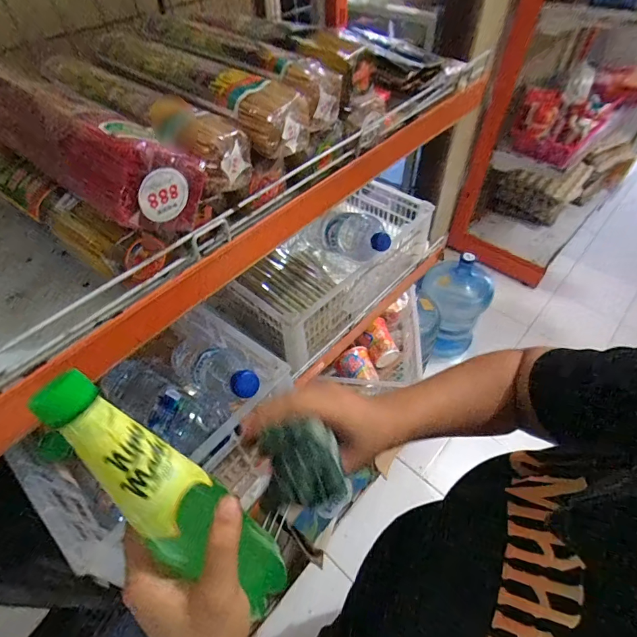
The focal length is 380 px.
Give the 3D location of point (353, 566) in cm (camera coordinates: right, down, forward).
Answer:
(10.8, 77.5, 118.4)

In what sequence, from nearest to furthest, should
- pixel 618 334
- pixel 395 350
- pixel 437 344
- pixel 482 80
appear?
pixel 482 80, pixel 395 350, pixel 437 344, pixel 618 334

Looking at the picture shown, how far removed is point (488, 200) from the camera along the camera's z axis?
1.92m

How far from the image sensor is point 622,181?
2.19 m

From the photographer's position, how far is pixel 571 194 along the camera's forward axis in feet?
5.96

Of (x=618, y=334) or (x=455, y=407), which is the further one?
(x=618, y=334)

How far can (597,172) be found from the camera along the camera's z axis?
1933 mm

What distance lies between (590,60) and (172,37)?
1.90 meters

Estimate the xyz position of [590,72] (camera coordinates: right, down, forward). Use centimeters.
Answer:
(114.4, -103.3, 159.1)

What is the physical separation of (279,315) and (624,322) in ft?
6.24

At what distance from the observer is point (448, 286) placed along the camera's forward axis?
4.525 feet

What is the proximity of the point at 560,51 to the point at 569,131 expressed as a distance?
2.324ft

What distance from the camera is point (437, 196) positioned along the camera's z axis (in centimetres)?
193.2

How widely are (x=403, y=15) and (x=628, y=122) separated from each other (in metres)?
1.16

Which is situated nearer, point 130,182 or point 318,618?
point 130,182

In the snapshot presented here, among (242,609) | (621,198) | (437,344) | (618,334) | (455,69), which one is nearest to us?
(242,609)

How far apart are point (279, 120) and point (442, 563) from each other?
0.39 meters

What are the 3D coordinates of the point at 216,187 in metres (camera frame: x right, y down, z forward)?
(-0.087, -0.112, 0.325)

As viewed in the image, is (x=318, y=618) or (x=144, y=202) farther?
(x=318, y=618)

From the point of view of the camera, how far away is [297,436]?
27.8 centimetres

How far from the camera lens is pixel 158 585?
0.787 feet

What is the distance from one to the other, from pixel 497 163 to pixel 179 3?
4.680ft

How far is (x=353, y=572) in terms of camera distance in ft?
3.83
